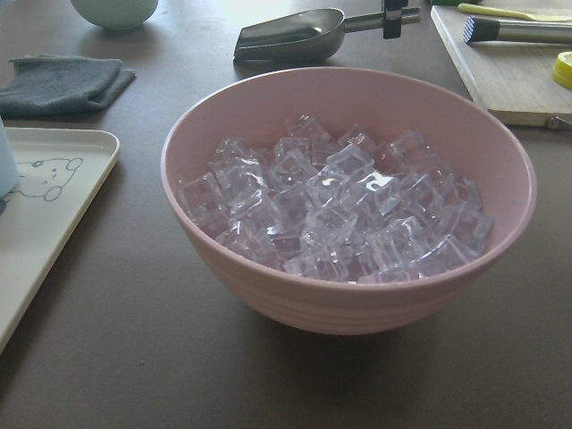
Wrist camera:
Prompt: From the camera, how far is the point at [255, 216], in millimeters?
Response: about 240 mm

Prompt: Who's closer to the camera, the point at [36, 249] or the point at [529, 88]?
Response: the point at [36, 249]

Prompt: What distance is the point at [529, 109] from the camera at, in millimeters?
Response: about 417 mm

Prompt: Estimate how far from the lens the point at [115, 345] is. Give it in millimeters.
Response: about 252 mm

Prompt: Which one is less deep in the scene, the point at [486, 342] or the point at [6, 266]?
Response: the point at [486, 342]

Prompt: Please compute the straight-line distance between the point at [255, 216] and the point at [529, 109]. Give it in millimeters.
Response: about 335 mm

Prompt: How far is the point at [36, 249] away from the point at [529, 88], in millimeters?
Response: about 498 mm

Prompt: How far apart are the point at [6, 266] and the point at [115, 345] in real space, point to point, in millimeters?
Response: about 112 mm

